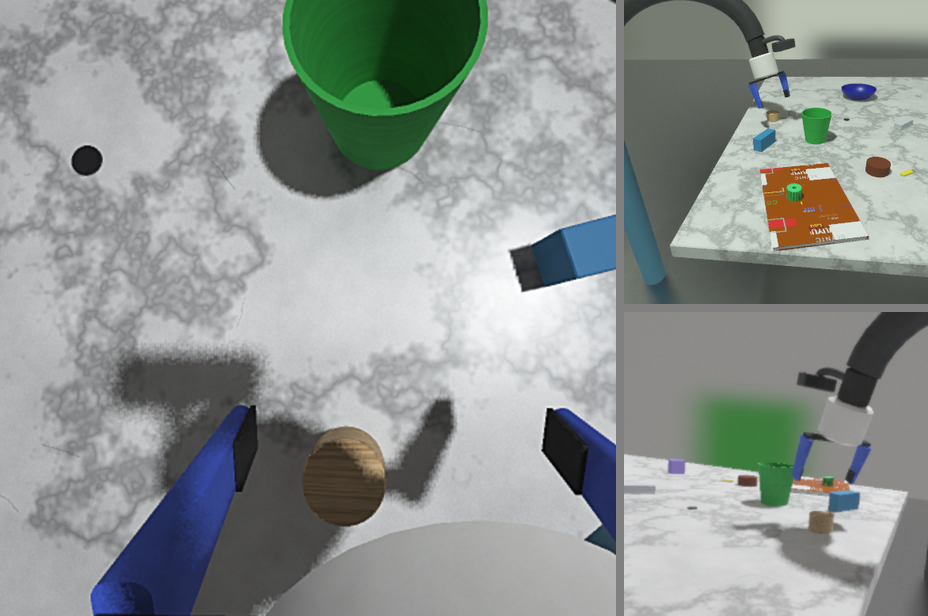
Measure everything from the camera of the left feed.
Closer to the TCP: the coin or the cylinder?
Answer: The cylinder.
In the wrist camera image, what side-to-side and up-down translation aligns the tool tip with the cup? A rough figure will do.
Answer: Left by 0 inches; up by 6 inches.
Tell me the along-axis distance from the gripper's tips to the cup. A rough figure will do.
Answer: 4 inches.
